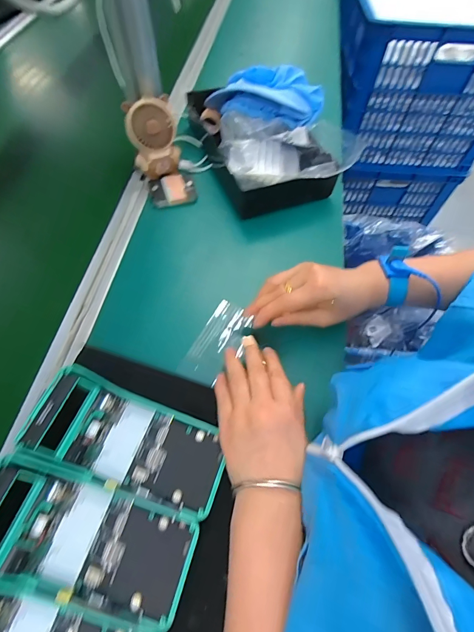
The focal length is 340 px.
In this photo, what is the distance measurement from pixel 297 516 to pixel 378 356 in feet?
1.15

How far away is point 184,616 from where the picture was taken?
0.28 m

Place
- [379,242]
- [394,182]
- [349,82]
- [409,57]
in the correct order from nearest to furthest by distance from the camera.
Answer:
[379,242]
[409,57]
[349,82]
[394,182]

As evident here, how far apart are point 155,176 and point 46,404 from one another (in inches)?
14.18

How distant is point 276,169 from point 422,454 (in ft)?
1.41

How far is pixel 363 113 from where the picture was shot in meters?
0.92

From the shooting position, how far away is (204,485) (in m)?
0.32

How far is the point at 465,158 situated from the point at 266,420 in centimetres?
112.6

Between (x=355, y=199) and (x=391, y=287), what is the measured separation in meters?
0.92

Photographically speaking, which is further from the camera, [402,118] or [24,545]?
[402,118]

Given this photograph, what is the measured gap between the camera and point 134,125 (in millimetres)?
467

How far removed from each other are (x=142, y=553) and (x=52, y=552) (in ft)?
0.24

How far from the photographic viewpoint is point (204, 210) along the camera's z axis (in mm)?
512

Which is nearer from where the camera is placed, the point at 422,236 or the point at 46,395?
the point at 46,395

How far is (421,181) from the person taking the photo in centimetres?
107.6

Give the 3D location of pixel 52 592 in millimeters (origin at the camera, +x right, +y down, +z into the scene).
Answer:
(-141, 210, 277)

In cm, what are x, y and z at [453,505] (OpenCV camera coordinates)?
(11.7, 10.2, 18.7)

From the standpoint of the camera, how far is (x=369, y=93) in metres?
0.87

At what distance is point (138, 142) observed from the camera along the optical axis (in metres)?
0.48

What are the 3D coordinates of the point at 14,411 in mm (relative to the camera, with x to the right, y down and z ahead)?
(-419, 178, 666)

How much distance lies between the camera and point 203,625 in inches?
10.84

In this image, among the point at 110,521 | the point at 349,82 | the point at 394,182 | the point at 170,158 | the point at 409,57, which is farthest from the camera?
the point at 394,182

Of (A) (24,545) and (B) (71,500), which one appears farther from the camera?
(B) (71,500)
